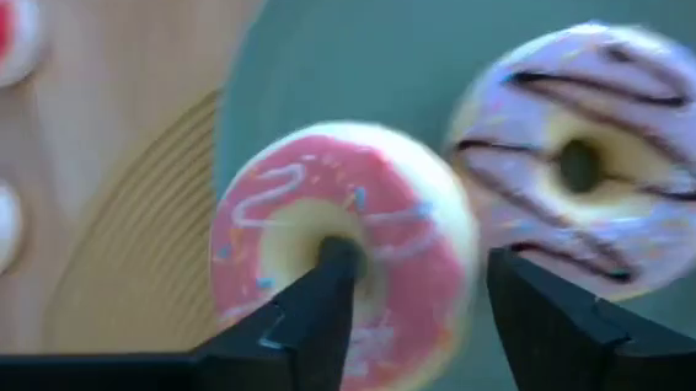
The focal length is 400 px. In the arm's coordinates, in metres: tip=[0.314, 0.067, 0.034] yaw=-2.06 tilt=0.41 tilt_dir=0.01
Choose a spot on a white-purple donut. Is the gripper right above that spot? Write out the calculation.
White-purple donut: at (604, 155)
Going straight down, the gripper lands at: (431, 272)
Gap right in the image ≈ 0.049 m
Gap up in the image ≈ 0.033 m
Image right, in the arm's axes = (cos(yaw), sin(yaw)) = (cos(-2.06), sin(-2.06)) = (-0.470, -0.883)
Image up, in the arm's axes = (-sin(yaw), cos(yaw)) = (0.883, -0.470)
Move = gap right × image right + gap up × image up = 0.049 × (-0.470, -0.883) + 0.033 × (0.883, -0.470) = (0.006, -0.059) m
Goal = tip + move = (0.314, 0.067) + (0.006, -0.059) = (0.320, 0.008) m
Length of the move = √(0.006² + (-0.059)²) = 0.059 m
Lined up (within 0.02 m)? 0.059 ≥ 0.02, so no
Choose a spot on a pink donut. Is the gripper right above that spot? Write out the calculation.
Pink donut: at (338, 248)
Going straight down, the gripper lands at: (431, 272)
Gap right in the image ≈ -0.024 m
Gap up in the image ≈ 0.007 m
Image right, in the arm's axes = (cos(yaw), sin(yaw)) = (cos(-2.06), sin(-2.06)) = (-0.470, -0.883)
Image up, in the arm's axes = (-sin(yaw), cos(yaw)) = (0.883, -0.470)
Move = gap right × image right + gap up × image up = -0.024 × (-0.470, -0.883) + 0.007 × (0.883, -0.470) = (0.017, 0.018) m
Goal = tip + move = (0.314, 0.067) + (0.017, 0.018) = (0.331, 0.085) m
Length of the move = √(0.017² + 0.018²) = 0.025 m
Lined up (within 0.02 m)? 0.025 ≥ 0.02, so no
